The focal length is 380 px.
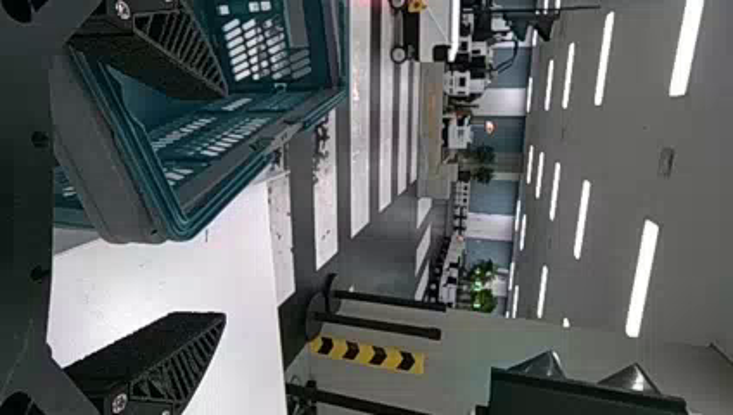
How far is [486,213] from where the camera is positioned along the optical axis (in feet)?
44.750

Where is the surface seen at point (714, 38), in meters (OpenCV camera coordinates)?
(2.649, -1.272, 2.839)

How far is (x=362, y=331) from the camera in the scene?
2691 mm

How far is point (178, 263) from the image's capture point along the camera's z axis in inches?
16.23

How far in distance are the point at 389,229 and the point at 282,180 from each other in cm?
281.2

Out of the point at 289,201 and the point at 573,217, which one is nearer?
the point at 289,201

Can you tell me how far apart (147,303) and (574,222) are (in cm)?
703.4

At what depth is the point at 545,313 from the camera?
7807 millimetres

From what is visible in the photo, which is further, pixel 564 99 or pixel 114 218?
pixel 564 99

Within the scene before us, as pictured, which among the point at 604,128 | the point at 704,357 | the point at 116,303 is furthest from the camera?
the point at 604,128

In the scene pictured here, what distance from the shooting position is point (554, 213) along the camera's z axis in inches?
312.29

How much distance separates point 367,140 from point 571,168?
4.924m

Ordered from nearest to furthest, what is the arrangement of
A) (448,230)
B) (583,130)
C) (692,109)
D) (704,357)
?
(704,357) < (692,109) < (583,130) < (448,230)

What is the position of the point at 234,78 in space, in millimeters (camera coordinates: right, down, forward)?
(-157, -151, 443)

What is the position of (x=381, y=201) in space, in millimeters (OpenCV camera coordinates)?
(164, -49, 4246)

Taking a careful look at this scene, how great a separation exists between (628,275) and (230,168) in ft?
15.738

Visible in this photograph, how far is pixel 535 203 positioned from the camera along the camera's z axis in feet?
33.605

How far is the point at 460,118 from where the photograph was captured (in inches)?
350.45

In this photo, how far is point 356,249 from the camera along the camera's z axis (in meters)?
3.519

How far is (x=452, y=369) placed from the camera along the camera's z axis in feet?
7.896

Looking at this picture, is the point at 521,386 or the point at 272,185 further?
the point at 272,185

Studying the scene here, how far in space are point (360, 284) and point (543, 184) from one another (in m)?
7.352

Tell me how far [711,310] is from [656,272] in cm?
83.6
